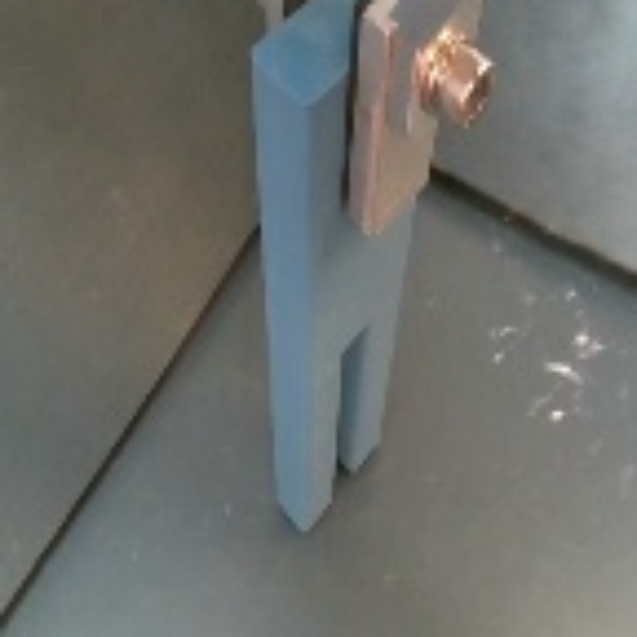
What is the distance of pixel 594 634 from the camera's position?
0.230 m

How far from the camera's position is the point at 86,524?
0.808 ft

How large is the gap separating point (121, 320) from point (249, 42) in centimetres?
10.9

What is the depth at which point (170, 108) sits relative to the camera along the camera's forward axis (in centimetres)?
27.1

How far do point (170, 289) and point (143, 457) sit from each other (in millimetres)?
49

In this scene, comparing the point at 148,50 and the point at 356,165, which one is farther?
the point at 148,50

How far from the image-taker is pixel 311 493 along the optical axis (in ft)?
0.764

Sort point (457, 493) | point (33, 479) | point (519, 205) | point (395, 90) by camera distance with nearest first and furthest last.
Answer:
1. point (395, 90)
2. point (33, 479)
3. point (457, 493)
4. point (519, 205)

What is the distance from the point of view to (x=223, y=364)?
0.275 m

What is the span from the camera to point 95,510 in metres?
0.248

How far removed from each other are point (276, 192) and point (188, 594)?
0.424ft

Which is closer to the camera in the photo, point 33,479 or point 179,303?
point 33,479

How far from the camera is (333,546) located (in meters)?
0.243

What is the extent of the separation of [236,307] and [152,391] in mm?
43

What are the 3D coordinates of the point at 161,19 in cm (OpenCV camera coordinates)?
(-6.2, -8.9, 27.0)

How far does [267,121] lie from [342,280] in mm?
47

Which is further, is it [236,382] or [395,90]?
[236,382]

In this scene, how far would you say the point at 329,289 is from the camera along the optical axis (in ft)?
0.568

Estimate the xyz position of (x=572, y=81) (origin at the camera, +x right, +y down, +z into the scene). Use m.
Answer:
(0.105, -0.074, 0.287)

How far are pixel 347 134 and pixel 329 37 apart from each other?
1.6 centimetres

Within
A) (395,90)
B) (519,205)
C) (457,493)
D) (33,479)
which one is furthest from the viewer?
(519,205)

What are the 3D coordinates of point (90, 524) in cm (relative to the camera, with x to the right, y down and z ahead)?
(-8.1, 5.5, 24.6)

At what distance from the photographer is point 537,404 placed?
26.8cm
